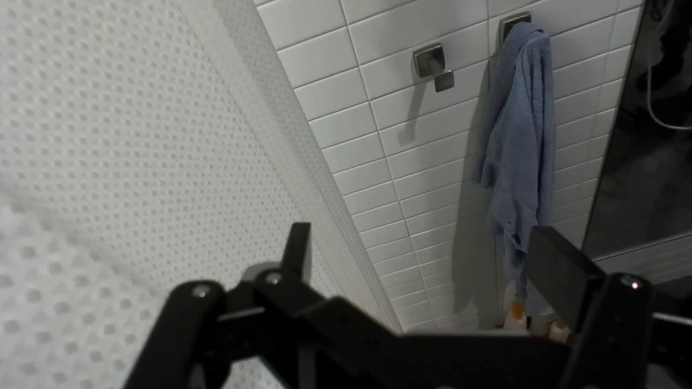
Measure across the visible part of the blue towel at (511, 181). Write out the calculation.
Physical size: about 16.4 cm
Edge pixels: (481, 184), (553, 179)
Size in pixels = sqrt((553 - 481)^2 + (184 - 179)^2) = 72 px
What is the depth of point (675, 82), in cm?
214.2
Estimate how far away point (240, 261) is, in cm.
36.1
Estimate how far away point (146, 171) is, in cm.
27.0
